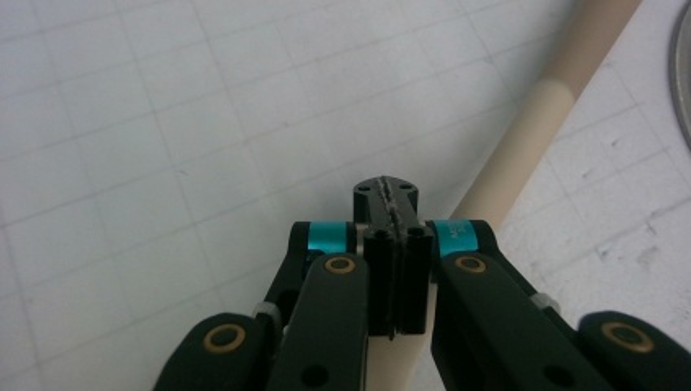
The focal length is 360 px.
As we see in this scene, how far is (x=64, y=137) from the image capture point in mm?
108

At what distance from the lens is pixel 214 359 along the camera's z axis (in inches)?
1.95

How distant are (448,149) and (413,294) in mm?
66

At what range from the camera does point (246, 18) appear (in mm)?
125

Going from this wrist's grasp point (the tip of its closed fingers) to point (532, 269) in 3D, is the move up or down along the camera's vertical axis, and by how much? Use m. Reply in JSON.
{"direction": "down", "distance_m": 0.018}

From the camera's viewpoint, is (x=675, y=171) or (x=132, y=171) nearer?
(x=132, y=171)

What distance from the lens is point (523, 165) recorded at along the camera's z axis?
0.343 ft

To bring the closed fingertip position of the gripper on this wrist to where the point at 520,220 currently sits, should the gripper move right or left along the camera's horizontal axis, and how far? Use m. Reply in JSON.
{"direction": "right", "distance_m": 0.051}

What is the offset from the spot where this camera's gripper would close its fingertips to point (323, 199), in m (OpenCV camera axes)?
(-0.016, -0.005, 0.001)

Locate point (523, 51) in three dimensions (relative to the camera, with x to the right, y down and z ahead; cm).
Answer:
(6.9, -5.6, 13.6)

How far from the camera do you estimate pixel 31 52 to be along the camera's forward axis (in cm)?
11.3

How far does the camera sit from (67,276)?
99 millimetres

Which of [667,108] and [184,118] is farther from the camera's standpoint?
[667,108]

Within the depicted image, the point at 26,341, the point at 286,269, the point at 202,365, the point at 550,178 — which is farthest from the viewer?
the point at 550,178

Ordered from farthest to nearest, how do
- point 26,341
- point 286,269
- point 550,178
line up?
point 550,178, point 26,341, point 286,269

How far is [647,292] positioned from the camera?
120mm

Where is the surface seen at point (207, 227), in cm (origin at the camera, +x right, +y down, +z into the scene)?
(-4.2, 1.0, 10.7)

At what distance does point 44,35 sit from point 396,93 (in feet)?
0.386

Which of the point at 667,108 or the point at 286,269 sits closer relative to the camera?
the point at 286,269

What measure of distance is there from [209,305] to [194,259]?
1.4cm

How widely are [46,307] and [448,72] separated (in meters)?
0.146

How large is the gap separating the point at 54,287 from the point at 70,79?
6.5 cm

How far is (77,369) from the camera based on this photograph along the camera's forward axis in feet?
0.311

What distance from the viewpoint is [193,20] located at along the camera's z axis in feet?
0.401

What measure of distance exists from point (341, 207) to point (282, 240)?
21 millimetres

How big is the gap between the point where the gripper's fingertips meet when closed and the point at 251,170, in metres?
0.041

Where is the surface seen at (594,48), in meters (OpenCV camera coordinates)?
(0.084, -0.050, 0.119)
